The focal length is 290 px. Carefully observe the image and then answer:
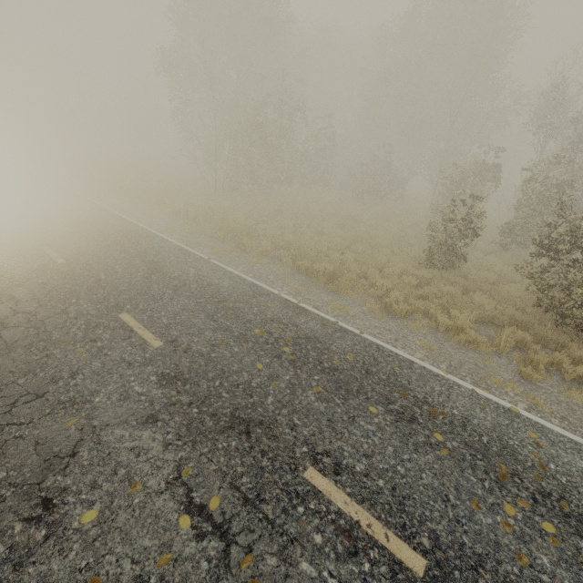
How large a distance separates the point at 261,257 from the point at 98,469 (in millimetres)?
8229

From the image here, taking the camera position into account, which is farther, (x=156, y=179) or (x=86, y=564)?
(x=156, y=179)

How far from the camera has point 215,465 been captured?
369cm

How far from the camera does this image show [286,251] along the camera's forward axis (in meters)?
10.9

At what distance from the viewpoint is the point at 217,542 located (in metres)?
3.01

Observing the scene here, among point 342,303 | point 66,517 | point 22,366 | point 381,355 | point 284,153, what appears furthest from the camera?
point 284,153

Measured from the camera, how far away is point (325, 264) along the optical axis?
9258 mm

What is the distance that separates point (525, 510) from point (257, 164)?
69.9ft

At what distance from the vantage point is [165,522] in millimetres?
3117

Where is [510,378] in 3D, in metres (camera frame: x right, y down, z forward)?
(4.79, 1.90, 6.37)

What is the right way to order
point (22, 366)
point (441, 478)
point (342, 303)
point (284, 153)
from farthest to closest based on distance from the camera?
point (284, 153) → point (342, 303) → point (22, 366) → point (441, 478)

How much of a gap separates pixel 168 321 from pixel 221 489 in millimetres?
3783

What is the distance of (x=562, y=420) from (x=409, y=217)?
53.5 feet

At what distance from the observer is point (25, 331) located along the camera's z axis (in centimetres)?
551

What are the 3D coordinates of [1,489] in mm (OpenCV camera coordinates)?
(-3231, 2206, 3246)

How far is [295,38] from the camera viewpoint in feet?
102

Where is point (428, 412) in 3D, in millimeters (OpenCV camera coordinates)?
(2324, 2046, 4941)

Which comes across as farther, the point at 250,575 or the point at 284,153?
the point at 284,153

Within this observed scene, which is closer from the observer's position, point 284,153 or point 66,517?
point 66,517

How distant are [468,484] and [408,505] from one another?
99cm

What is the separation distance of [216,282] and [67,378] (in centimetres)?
423

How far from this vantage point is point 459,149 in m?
21.4
